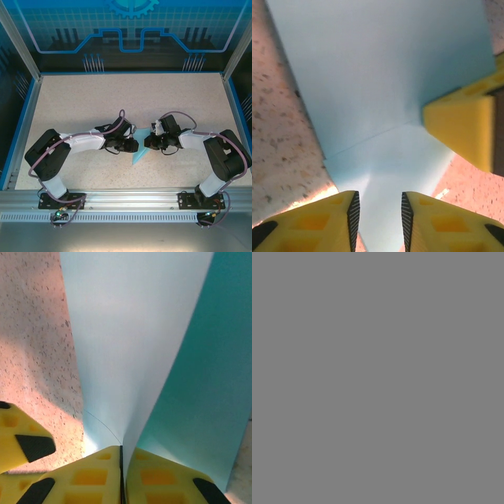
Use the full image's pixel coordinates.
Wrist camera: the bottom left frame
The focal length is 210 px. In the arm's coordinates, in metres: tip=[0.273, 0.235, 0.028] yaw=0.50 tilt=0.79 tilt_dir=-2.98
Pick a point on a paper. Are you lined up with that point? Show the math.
Paper: at (124, 330)
Going straight down, the gripper lands at: (151, 439)
Gap right in the image ≈ -0.018 m
Gap up in the image ≈ 0.055 m
Image right, in the arm's axes = (cos(yaw), sin(yaw)) = (cos(0.50), sin(0.50)) = (0.878, 0.479)
Image up, in the arm's axes = (-sin(yaw), cos(yaw)) = (-0.479, 0.878)
Move = gap right · image right + gap up · image up = -0.018 · (0.878, 0.479) + 0.055 · (-0.479, 0.878) = (-0.042, 0.040) m
Goal = tip + move = (0.273, 0.235) + (-0.042, 0.040) = (0.231, 0.275) m
Length of the move = √((-0.042)² + 0.040²) = 0.058 m
Lined up (within 0.02 m)? 0.058 ≥ 0.02, so no
